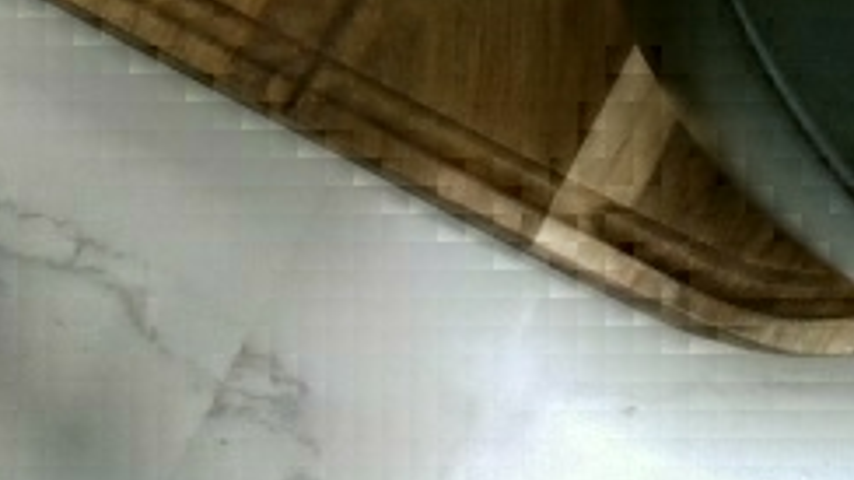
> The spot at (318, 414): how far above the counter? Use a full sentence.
The spot at (318, 414) is 0 millimetres above the counter.
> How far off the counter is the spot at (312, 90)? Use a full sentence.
Measured up from the counter, the spot at (312, 90) is at 15 millimetres.
